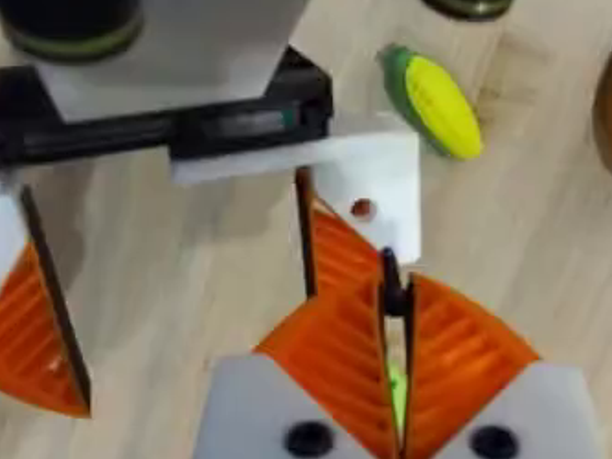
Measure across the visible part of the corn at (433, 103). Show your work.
Actual size ≈ 9.0 cm
Edges: (386, 48), (478, 156)
Size in the image = sqrt((478 - 386)^2 + (156 - 48)^2) = 142 px
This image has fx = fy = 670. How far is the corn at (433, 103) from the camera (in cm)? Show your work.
Depth = focal length * actual size / size in the image = 670 * 9.0 / 142 = 42.5 cm
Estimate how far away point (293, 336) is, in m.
0.17
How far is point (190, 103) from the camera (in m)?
0.19
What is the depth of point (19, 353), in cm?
22.8
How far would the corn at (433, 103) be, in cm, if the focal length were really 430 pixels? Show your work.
Depth = focal length * actual size / size in the image = 430 * 9.0 / 142 = 27.3 cm
